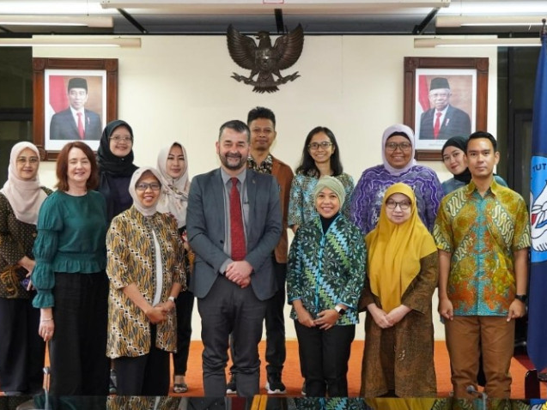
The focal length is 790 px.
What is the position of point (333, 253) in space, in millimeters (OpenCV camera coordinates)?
(311, 251, 4100)

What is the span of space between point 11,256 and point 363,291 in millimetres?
2014

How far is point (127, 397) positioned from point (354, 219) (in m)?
2.43

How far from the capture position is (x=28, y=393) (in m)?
4.59

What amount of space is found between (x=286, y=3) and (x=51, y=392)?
99.9 inches

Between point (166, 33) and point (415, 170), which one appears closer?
point (415, 170)

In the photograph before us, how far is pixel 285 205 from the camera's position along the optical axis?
5089mm

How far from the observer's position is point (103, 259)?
4.13m

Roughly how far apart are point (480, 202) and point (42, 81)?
4.41 m

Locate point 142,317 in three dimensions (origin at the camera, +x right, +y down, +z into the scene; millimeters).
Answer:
(-646, 559, 3941)

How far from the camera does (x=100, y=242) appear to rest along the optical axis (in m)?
4.09

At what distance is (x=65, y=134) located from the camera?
703 centimetres

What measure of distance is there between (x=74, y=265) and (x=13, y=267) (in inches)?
28.7

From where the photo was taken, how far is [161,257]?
400 centimetres

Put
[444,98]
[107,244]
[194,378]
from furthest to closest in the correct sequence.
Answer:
[444,98], [194,378], [107,244]

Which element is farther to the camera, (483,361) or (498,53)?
(498,53)

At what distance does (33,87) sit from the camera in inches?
277

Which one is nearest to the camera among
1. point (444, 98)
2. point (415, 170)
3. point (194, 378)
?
point (415, 170)

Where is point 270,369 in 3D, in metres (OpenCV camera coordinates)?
(-0.02, 1.06, 5.11)

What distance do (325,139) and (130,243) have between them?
60.3 inches

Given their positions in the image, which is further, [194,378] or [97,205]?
[194,378]

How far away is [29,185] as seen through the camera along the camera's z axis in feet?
15.0

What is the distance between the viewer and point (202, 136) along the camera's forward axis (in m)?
7.11
